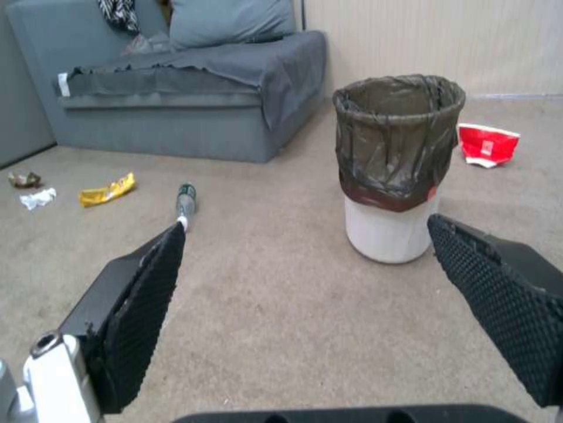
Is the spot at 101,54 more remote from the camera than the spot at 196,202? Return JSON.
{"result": true}

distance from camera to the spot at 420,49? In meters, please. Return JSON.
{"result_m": 1.41}

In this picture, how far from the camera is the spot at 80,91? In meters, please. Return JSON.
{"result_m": 1.33}

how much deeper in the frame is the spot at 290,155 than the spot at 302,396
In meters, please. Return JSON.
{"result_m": 0.71}

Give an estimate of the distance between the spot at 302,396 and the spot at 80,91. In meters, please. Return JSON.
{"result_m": 1.46}

